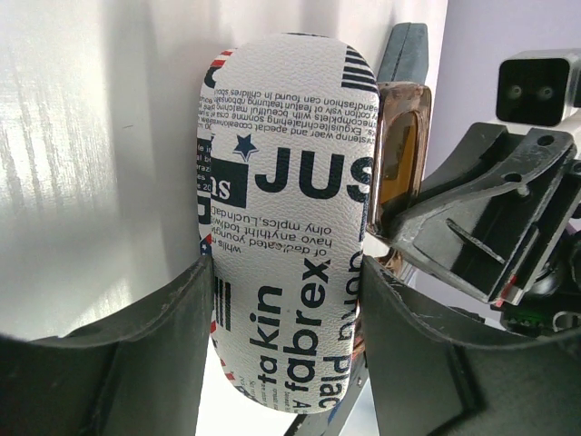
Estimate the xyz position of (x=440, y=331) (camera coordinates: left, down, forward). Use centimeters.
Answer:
(-3.1, 2.3, 7.2)

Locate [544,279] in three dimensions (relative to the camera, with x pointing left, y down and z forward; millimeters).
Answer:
(-176, 42, 240)

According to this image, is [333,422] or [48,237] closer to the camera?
[48,237]

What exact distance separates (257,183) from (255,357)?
75 mm

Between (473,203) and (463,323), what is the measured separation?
11.4 cm

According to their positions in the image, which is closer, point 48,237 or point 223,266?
point 48,237

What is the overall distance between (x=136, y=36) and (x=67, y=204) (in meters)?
0.064

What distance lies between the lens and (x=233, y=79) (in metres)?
0.125

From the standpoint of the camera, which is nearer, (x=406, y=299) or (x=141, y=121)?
(x=406, y=299)

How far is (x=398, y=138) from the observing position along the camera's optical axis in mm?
158

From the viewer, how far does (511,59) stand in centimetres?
22.4

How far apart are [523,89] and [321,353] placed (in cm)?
21.1

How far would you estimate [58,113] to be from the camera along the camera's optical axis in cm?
10.8

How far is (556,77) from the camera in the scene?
0.682ft

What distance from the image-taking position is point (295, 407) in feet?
0.510

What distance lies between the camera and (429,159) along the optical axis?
778 millimetres

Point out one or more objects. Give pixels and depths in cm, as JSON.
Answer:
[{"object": "sunglasses", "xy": [399, 154], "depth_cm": 16.1}]

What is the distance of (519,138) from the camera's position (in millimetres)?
211
